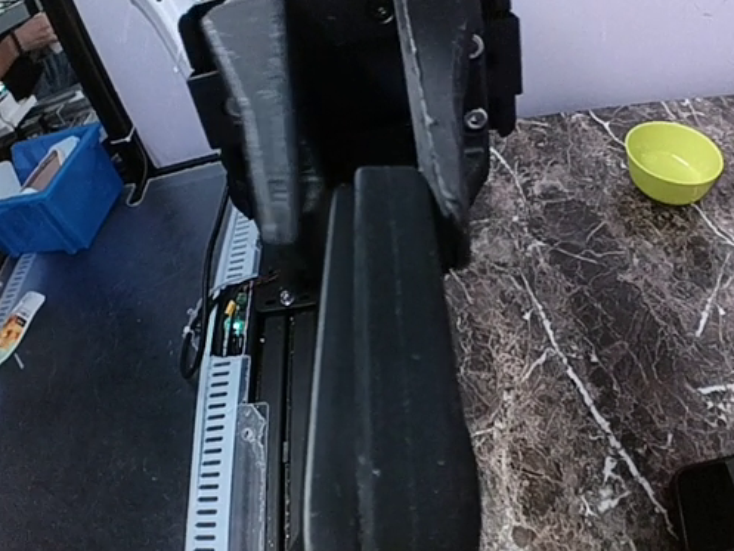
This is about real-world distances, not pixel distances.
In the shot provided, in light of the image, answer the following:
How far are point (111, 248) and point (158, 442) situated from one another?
0.307 meters

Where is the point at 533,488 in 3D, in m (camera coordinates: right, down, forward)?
(0.120, 0.156, 0.333)

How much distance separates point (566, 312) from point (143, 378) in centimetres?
40.4

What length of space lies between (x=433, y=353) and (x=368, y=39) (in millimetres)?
102

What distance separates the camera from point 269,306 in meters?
0.486

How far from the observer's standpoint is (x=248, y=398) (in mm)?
427

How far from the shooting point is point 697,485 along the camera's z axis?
0.294 meters

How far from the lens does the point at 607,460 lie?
333 millimetres

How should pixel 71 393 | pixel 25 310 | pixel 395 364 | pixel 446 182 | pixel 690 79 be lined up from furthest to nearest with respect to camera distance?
pixel 690 79, pixel 25 310, pixel 71 393, pixel 446 182, pixel 395 364

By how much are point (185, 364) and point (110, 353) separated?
108 millimetres

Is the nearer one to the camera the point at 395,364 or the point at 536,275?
the point at 395,364

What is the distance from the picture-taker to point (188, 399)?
0.438m

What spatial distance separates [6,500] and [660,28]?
39.02 inches

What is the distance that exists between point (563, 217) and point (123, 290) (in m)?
0.501

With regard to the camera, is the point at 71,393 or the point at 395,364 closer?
the point at 395,364

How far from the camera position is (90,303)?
1.800ft

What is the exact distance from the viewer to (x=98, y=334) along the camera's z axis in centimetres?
51.3

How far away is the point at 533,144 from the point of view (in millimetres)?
586

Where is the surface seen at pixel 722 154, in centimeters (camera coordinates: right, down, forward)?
(44.7, -14.9, 51.4)

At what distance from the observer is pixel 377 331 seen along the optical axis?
0.207 feet

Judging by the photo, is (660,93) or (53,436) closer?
(53,436)

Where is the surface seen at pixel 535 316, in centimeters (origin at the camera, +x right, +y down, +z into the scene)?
(14.8, 3.7, 42.8)

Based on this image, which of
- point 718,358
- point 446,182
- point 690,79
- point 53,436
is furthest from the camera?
point 690,79
